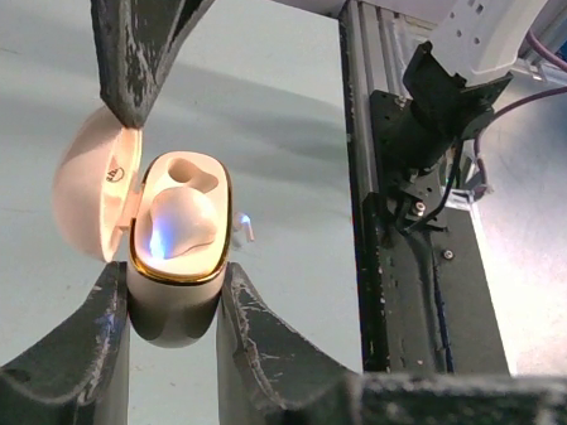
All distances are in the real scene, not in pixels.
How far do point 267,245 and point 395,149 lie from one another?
8.15 inches

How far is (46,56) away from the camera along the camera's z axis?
1.807ft

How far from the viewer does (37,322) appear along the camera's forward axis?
15.31 inches

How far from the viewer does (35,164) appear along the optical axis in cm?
46.9

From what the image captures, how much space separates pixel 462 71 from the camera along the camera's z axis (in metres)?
0.521

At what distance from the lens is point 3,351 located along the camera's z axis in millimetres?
367

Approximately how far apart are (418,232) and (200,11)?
0.484 meters

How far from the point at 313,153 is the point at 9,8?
1.259 feet

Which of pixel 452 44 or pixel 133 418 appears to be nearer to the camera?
pixel 133 418

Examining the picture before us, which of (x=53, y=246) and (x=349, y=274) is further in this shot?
(x=349, y=274)

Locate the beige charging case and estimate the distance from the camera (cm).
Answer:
(178, 300), 11.3 cm

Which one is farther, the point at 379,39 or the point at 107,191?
the point at 379,39

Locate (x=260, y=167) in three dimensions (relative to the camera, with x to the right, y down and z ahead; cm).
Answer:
(-2.6, -4.7, 57.2)

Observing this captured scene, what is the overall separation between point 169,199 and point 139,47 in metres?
0.034

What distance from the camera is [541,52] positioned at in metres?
0.553

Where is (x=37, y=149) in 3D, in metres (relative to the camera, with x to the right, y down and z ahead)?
(-0.231, -0.059, 0.478)

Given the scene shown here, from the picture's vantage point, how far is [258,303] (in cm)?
11.2

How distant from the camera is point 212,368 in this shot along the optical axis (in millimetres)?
424
